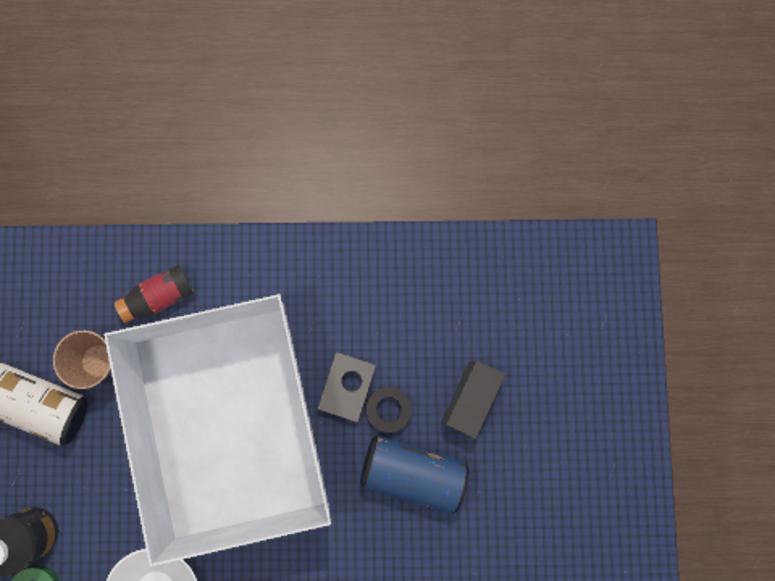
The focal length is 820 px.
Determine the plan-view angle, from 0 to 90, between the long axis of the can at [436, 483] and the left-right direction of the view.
16°.
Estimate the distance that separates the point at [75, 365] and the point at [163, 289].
15.0 centimetres.
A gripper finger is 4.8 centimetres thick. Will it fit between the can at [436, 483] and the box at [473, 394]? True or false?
False.
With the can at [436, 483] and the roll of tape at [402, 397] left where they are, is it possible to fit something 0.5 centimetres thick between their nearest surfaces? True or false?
True.
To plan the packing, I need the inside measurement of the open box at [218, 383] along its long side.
25.4 centimetres.
